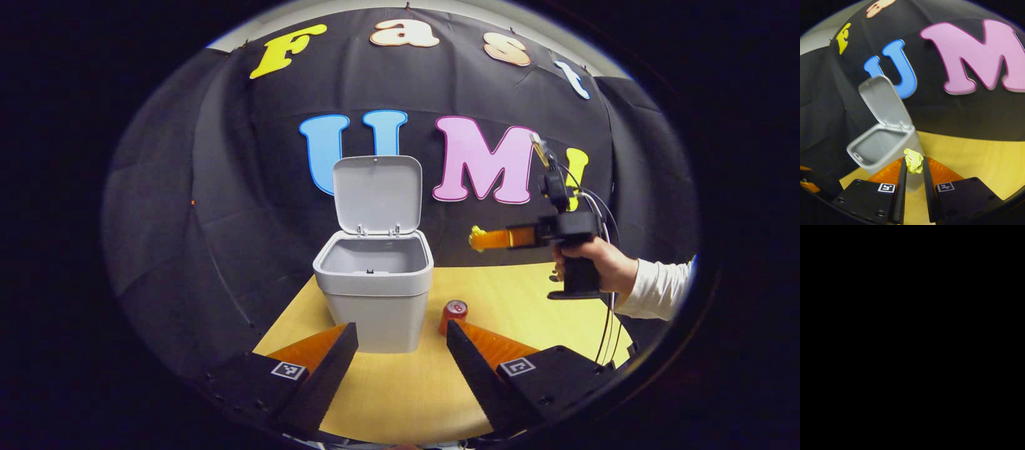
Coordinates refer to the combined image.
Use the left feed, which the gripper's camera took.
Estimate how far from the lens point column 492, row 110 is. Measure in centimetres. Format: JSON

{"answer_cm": 46.2}

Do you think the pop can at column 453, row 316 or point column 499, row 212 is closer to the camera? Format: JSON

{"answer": "pop can at column 453, row 316"}

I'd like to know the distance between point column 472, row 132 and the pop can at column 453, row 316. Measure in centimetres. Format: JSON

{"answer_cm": 57.5}

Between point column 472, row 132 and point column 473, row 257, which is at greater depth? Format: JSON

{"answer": "point column 473, row 257"}

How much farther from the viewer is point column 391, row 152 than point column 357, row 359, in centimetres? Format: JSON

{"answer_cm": 16.8}

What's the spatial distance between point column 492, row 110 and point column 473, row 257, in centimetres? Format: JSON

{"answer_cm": 62.0}

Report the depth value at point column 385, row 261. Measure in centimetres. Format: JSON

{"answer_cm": 52.3}

